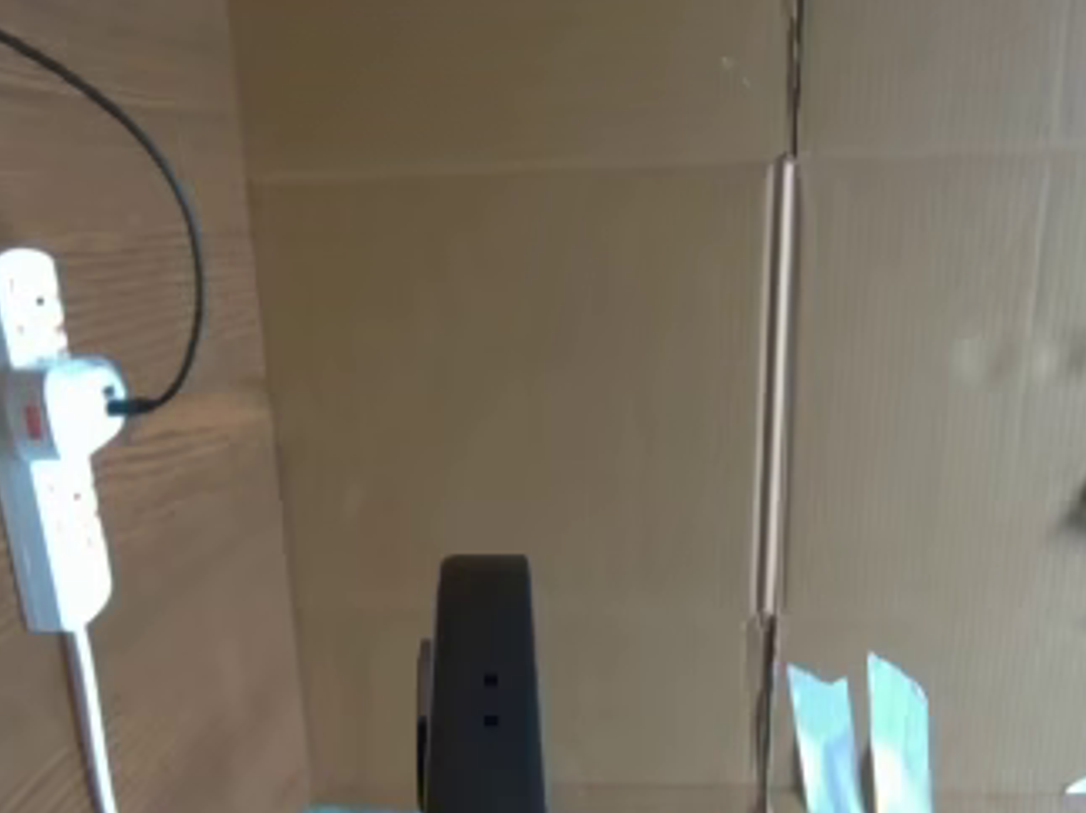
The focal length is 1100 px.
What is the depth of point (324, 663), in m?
1.055
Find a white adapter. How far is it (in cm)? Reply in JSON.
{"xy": [45, 394], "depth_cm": 54.9}
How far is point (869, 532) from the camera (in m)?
0.936
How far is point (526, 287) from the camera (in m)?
0.913
